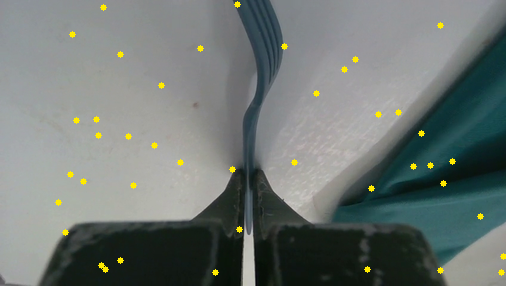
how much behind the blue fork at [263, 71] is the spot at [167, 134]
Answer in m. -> 0.031
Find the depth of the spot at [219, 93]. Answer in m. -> 0.111
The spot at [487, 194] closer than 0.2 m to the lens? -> yes
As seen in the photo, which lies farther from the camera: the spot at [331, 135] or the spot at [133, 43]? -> spot at [331, 135]
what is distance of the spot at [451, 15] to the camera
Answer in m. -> 0.086
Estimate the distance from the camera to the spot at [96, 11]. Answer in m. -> 0.088
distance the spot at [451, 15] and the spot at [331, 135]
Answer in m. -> 0.063
